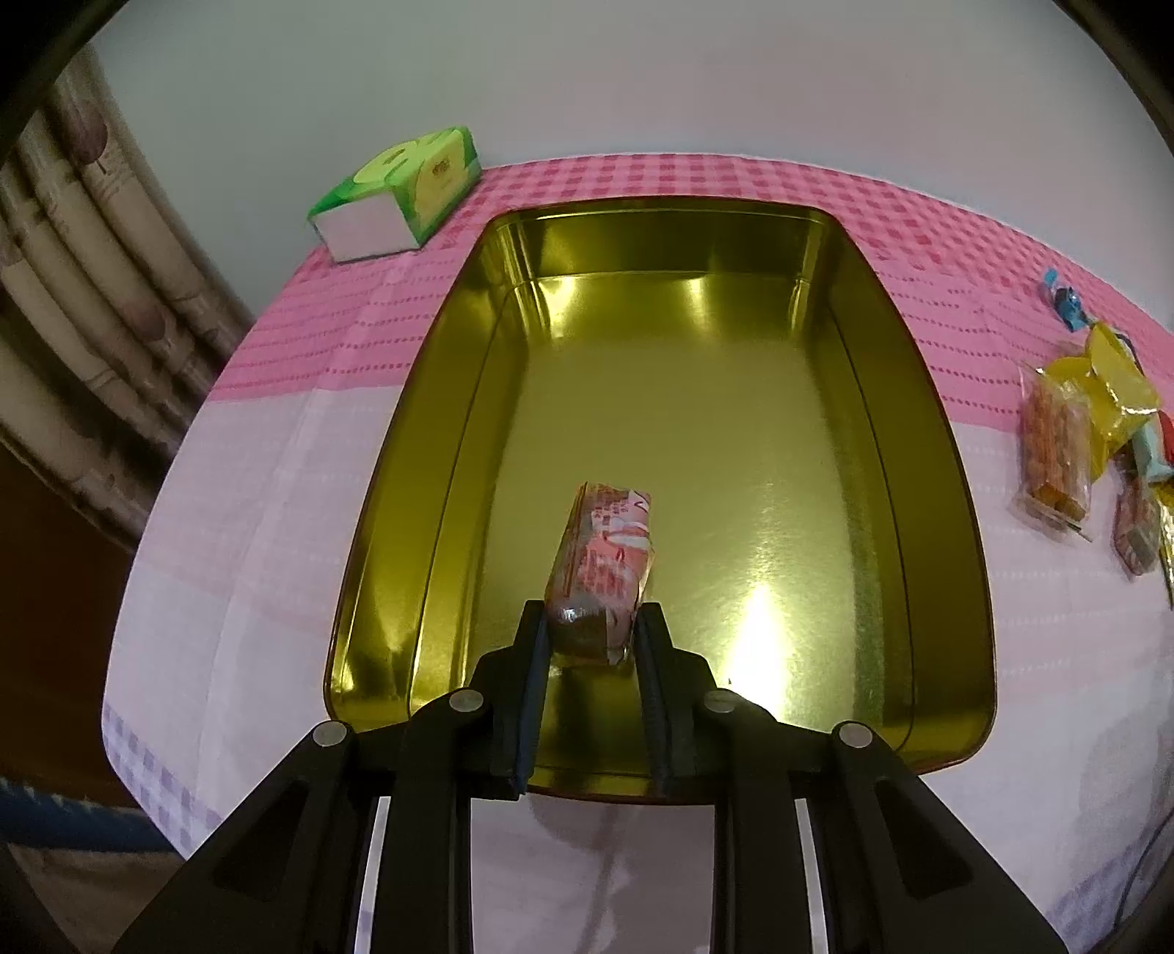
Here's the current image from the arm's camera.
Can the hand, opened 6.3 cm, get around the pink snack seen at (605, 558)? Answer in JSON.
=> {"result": true}
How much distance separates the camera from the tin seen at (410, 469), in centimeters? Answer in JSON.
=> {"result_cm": 14}
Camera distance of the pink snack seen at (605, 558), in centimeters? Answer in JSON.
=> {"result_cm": 12}
